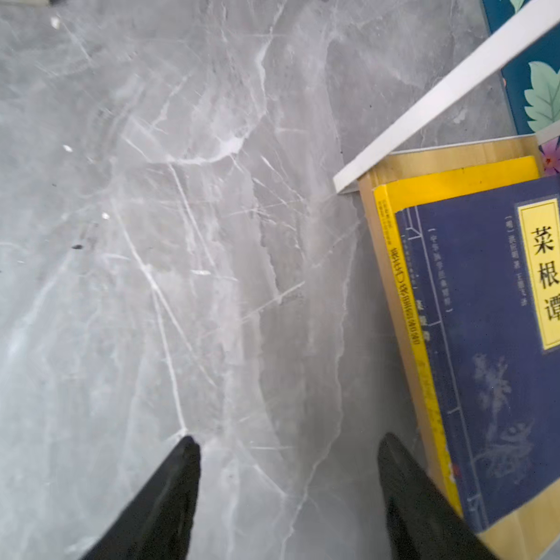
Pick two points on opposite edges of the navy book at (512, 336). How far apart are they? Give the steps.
True size ≈ 18.2 cm
Edge pixels: (482, 192), (544, 488)
Size in pixels = √((544 − 482)² + (488 − 192)²) = 302 px
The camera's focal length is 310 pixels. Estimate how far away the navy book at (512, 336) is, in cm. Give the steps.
Distance = focal length × true size ÷ size in pixels = 310 × 18.2 ÷ 302 = 18.7 cm
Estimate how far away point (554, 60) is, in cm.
32.7
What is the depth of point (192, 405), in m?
0.186
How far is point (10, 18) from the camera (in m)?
0.171
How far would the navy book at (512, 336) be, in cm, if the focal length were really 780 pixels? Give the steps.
Distance = focal length × true size ÷ size in pixels = 780 × 18.2 ÷ 302 = 47.0 cm
